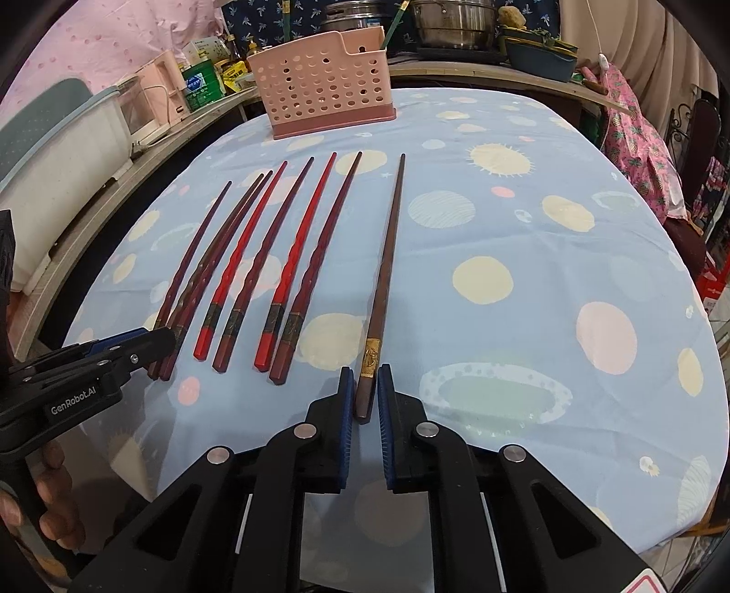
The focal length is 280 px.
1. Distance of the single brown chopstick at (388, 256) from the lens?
The depth is 172 mm.
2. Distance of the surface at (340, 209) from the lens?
The depth is 211 mm.
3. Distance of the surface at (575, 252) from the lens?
The depth is 150 mm.
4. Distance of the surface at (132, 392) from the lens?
The depth is 145 mm.
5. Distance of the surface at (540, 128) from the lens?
The depth is 272 mm.
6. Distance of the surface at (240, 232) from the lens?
The depth is 221 mm.
